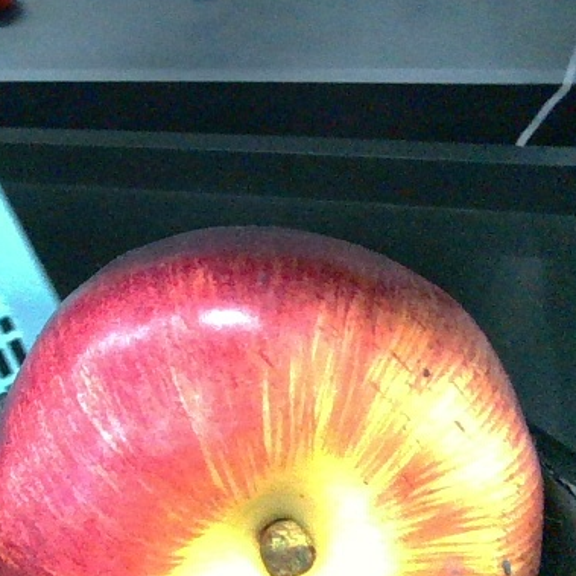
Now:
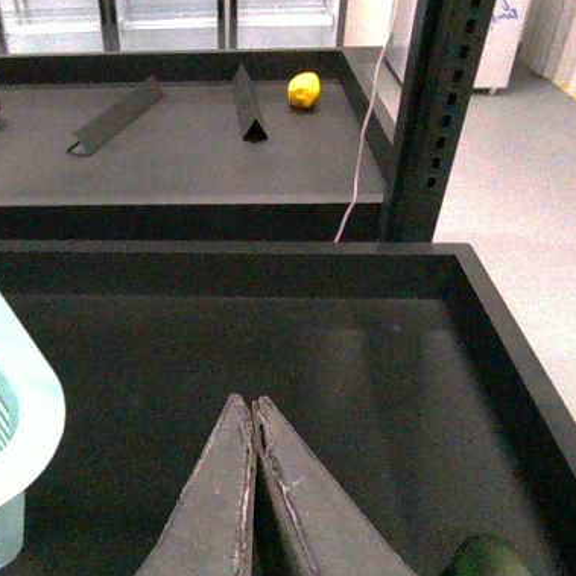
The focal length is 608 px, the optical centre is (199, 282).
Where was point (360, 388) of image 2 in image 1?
[539, 342]
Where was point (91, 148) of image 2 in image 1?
out of view
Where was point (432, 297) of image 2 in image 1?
out of view
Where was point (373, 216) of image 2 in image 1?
out of view
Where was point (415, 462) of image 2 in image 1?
out of view
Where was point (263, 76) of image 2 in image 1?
out of view
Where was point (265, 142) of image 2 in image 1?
out of view
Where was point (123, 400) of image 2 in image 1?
hidden
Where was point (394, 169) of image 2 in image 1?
out of view
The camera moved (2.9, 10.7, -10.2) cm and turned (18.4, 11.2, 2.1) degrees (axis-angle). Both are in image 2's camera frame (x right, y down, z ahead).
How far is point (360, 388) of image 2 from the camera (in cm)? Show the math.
Match in image 1: (539, 342)
Lens distortion: small
Corrected for the turn = (539, 342) rotated by (-18.4, -11.2, -2.1) degrees = (422, 528)
Disparity in y = 528 − 388 = 140 px
Pixels from centre = 528 − 282 = 246 px
Depth = (focal length × move down − pixels from centre × move ahead) / disparity = (608 × 10.7 − 246 × (-10.2)) / 140 = (6505.6 − (-2509.2)) / 140 = 9014.8 / 140 = 64.4 cm
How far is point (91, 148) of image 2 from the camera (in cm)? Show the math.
Match in image 1: out of view, so can't triangulate
Depth by eye ≈ 111.2 cm
